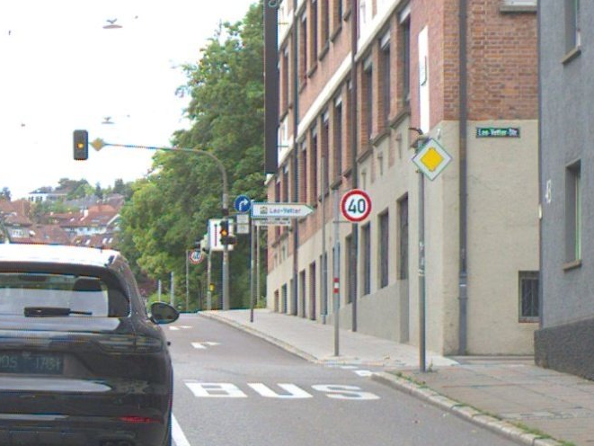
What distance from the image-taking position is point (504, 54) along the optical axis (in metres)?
53.5

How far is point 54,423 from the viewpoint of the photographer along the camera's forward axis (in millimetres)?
19384

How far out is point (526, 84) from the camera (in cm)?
5345

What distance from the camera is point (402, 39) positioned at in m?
66.1
